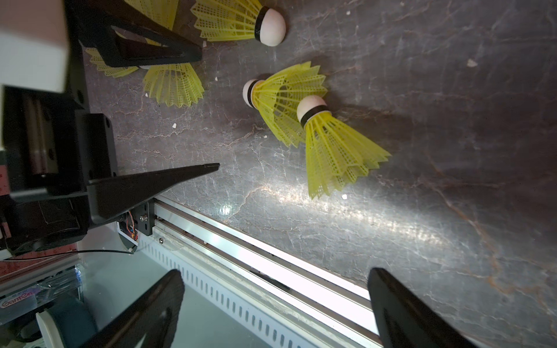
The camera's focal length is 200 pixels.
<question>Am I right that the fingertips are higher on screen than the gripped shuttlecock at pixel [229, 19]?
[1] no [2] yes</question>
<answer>1</answer>
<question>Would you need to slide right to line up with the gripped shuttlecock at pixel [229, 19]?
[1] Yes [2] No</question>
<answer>2</answer>
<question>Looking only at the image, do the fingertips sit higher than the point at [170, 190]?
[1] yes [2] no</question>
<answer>2</answer>
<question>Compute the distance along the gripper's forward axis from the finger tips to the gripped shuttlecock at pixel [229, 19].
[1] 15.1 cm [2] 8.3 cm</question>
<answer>1</answer>
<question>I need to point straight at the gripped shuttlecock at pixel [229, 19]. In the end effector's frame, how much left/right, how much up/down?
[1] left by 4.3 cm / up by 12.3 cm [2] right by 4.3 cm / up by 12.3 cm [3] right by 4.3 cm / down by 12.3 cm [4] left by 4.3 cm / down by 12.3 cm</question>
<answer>1</answer>
